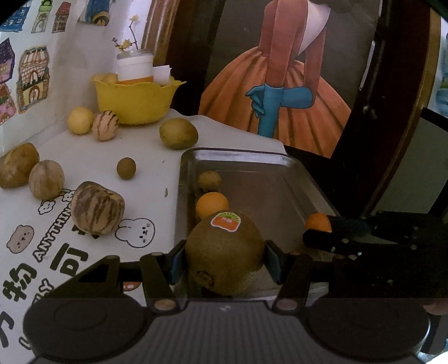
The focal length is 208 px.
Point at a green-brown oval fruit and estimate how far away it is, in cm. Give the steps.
Pixel: (178, 133)
Edge pixels: (159, 137), (197, 130)
Apparent size = sqrt((197 - 159)^2 + (137 - 130)^2) = 39 px
Real size: about 6.5 cm
Depth = focal length * real size / apparent size = 208 * 6.5 / 39 = 34.7 cm
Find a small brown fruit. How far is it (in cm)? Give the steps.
Pixel: (210, 181)
Edge pixels: (197, 181), (221, 181)
Apparent size = 221 - 197 = 24 px
Real size: about 3.1 cm
Depth = focal length * real size / apparent size = 208 * 3.1 / 24 = 26.9 cm
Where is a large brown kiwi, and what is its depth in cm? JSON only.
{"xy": [225, 252], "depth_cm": 12.3}
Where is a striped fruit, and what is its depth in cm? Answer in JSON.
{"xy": [97, 211], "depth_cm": 14.7}
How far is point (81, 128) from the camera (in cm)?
30.9
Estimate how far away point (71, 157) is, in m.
0.258
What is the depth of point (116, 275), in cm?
7.4
